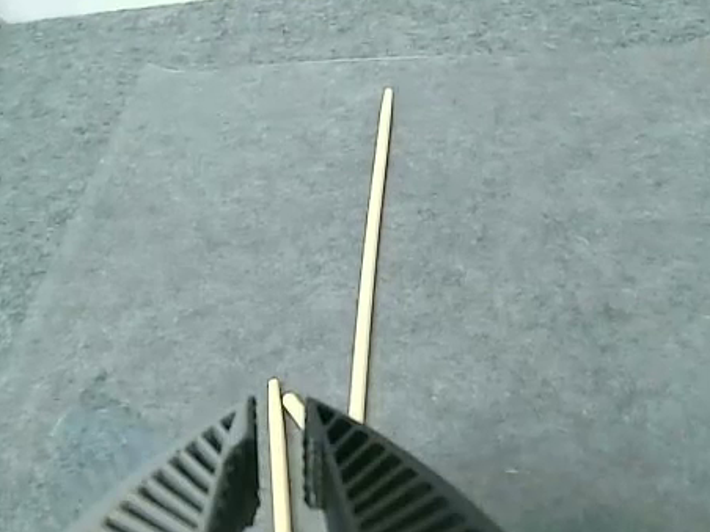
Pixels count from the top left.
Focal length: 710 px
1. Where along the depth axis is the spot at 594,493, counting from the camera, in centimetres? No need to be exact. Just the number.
23
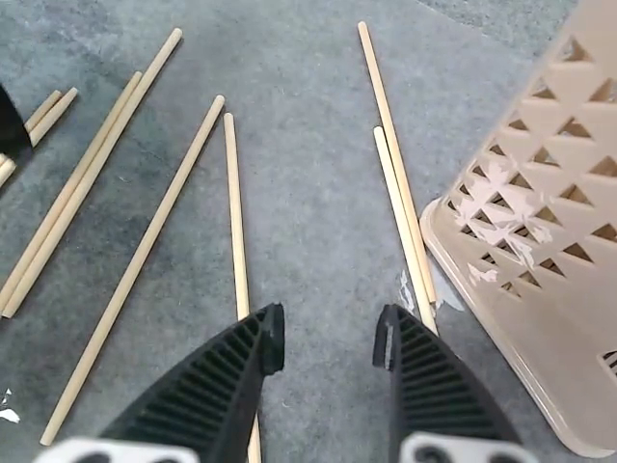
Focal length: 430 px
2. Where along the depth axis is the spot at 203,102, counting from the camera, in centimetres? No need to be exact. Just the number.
25
